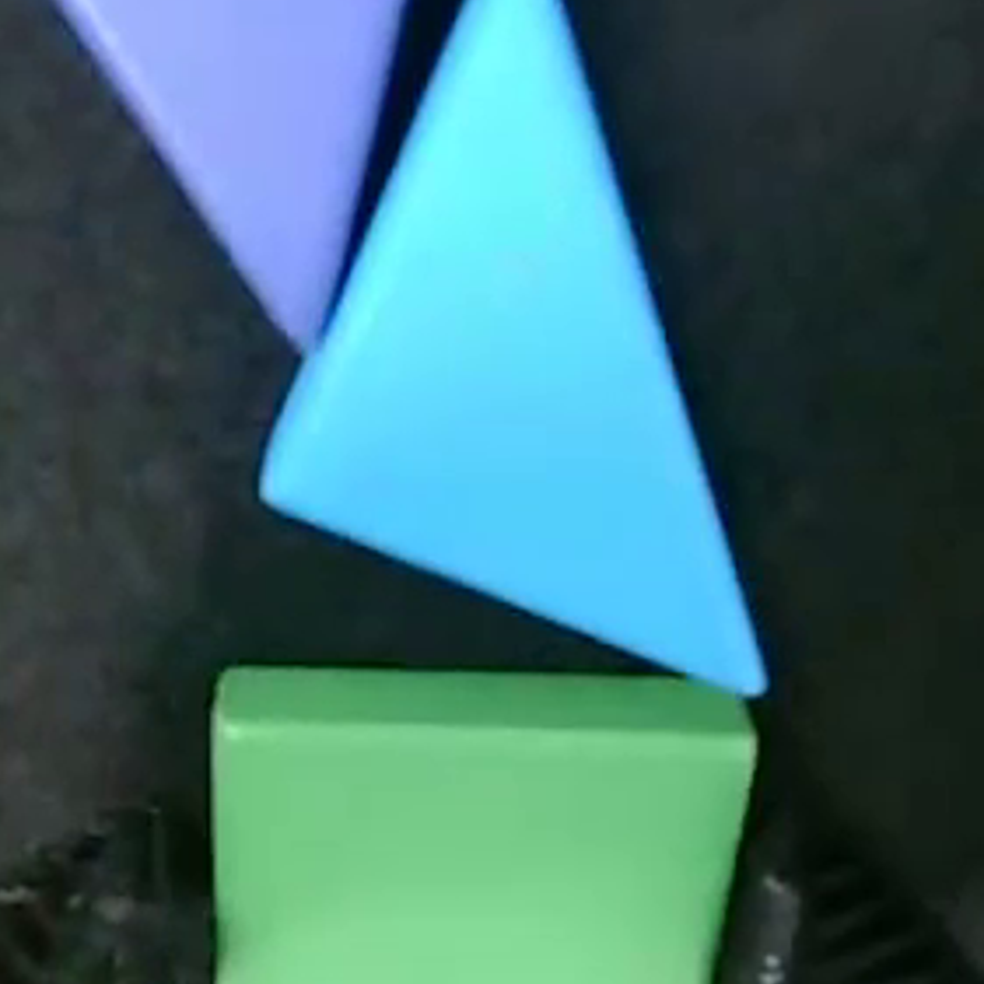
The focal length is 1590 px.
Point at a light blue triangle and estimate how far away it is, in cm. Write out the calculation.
Location: (513, 393)
Edge pixels: (284, 407), (652, 295)
Apparent size = sqrt((652 - 284)^2 + (407 - 295)^2) = 385 px
Physical size: about 2.2 cm
Distance from the camera = focal length * physical size / apparent size = 1590 * 2.2 / 385 = 9.1 cm
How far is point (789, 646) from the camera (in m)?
0.109
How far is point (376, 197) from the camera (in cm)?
9.1
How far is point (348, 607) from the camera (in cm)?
10.9
